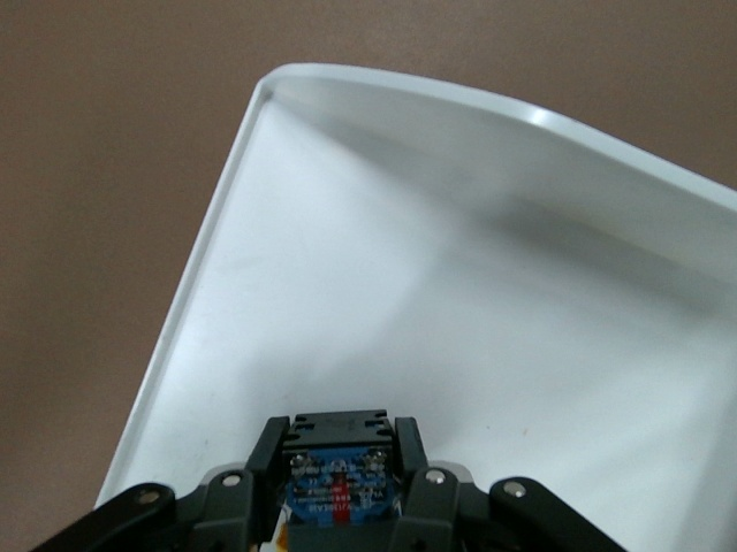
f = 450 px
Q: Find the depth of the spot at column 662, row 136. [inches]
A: approximately 9.5in
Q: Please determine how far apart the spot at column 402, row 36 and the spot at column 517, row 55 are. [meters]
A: approximately 0.061m
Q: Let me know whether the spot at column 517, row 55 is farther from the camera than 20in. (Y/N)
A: N
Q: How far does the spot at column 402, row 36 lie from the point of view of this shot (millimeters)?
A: approximately 226mm
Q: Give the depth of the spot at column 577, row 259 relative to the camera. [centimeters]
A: approximately 20.5cm
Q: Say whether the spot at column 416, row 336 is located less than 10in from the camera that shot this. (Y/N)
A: Y
